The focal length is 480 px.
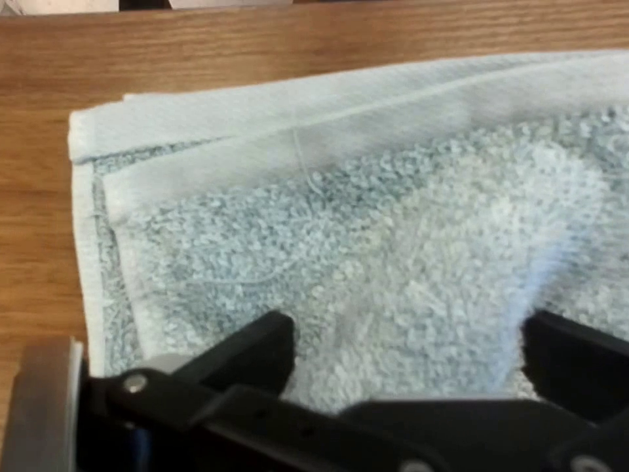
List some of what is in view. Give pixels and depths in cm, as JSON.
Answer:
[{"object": "towel", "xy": [414, 262], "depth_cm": 14.0}]

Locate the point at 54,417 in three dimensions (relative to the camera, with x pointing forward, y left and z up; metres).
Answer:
(0.086, 0.046, -0.032)

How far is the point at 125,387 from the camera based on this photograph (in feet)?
0.312

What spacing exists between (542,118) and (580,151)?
0.015m

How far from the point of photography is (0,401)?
142 mm

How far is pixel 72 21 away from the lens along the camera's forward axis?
0.531 feet

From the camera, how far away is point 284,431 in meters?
0.078

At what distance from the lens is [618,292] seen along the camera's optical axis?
14.1cm

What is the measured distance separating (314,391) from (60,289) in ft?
0.272

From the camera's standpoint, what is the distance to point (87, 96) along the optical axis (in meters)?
0.157

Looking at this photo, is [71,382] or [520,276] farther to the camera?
[520,276]

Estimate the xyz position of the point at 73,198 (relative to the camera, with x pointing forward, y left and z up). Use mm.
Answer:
(147, 74, 12)

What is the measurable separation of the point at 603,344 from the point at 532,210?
4.3 cm

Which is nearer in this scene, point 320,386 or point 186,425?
point 186,425

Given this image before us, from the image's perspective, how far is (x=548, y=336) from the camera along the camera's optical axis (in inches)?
5.11

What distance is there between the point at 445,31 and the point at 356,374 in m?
0.114

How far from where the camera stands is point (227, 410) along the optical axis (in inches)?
3.28
